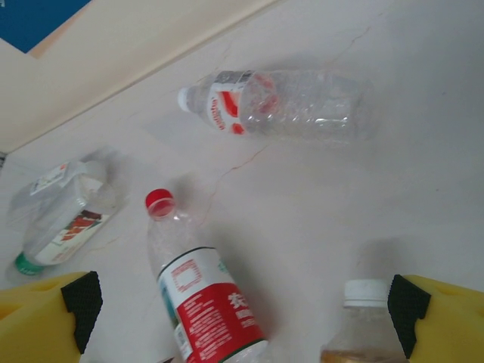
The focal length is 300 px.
1. Reading this photo left to right like a line of text, which comes first, the white cap at (361,293) or the bottle at (215,327)?
1. the white cap
2. the bottle
2.
2. Relative to the white cap at (361,293), is the camera's pointing error a rightward one?
1. yes
2. no
2.
